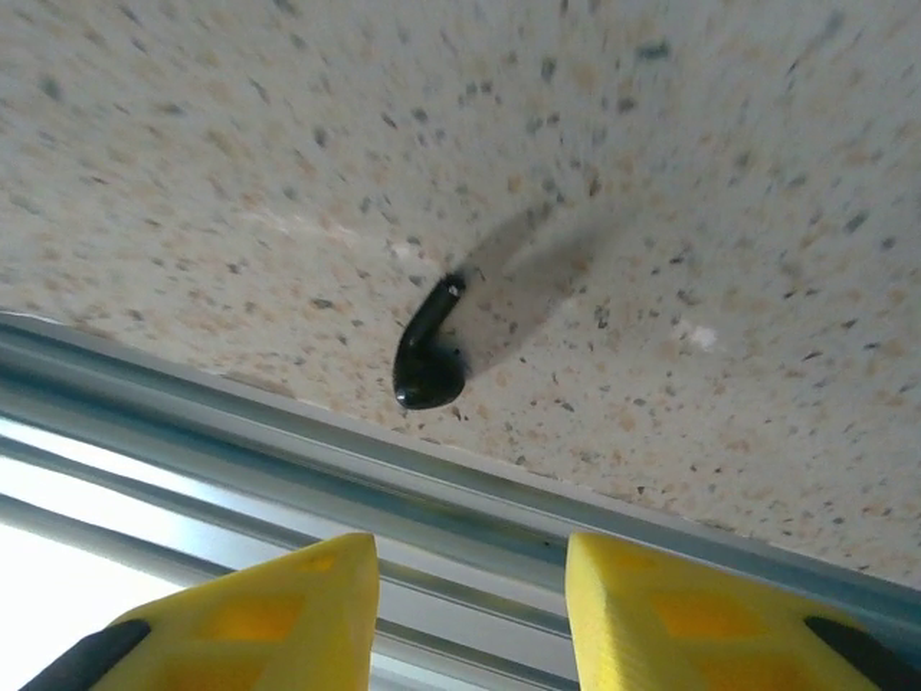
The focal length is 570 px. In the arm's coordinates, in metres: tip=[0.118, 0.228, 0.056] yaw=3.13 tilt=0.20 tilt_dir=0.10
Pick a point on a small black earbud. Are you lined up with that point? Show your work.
Small black earbud: at (429, 377)
Going straight down, the gripper lands at: (509, 403)
Offset right in the picture: about -0.018 m
Offset up in the picture: about 0.009 m
Picture right, in the arm's axes = (cos(yaw), sin(yaw)) = (cos(3.13), sin(3.13)) = (-1.000, 0.012)
Picture up, in the arm's axes = (-sin(yaw), cos(yaw)) = (-0.012, -1.000)
Move = offset right * picture right + offset up * picture up = -0.018 * (-1.000, 0.012) + 0.009 * (-0.012, -1.000) = (0.018, -0.009) m
Goal = tip + move = (0.118, 0.228) + (0.018, -0.009) = (0.136, 0.219) m
Length of the move = sqrt(0.018^2 + (-0.009)^2) = 0.02012 m
Lined up (within 0.02 m)? 0.02012 >= 0.02, so no
